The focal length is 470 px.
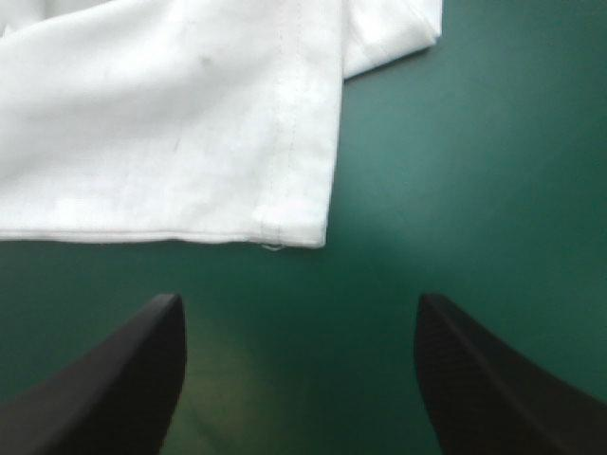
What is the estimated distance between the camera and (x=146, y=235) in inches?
6.98

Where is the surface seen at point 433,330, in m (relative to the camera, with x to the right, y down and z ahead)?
(0.030, 0.028, 0.105)

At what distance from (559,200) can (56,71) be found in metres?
0.191

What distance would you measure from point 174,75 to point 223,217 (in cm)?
5.4

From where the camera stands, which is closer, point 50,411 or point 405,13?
point 50,411

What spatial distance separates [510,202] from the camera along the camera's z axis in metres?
0.179

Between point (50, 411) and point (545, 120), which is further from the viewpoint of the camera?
point (545, 120)

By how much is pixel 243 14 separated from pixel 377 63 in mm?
52

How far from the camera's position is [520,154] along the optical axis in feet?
0.585

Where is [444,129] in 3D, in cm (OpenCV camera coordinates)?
(5.4, -2.8, 17.6)

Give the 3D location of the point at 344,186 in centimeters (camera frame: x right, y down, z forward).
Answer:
(1.7, -0.7, 17.9)

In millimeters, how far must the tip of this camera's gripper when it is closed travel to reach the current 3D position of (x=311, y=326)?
65

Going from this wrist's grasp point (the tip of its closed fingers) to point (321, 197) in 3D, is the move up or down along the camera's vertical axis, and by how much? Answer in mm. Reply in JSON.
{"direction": "up", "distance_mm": 34}

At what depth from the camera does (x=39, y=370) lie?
185 millimetres

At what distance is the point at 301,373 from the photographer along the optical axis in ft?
0.600

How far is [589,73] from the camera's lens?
0.177 m

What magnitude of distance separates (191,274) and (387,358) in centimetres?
8.3

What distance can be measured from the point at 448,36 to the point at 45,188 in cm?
16.0

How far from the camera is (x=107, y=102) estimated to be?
0.564 feet

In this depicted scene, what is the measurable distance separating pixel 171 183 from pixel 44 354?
0.084 meters

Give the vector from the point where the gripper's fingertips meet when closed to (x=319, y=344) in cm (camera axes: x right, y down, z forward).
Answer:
(0.6, 2.3, 6.3)

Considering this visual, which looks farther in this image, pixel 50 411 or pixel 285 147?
pixel 285 147

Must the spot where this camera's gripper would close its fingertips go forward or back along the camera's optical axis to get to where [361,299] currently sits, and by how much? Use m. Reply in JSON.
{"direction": "forward", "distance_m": 0.062}

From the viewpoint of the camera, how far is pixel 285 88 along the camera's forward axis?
0.573 feet

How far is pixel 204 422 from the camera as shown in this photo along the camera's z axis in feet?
0.602
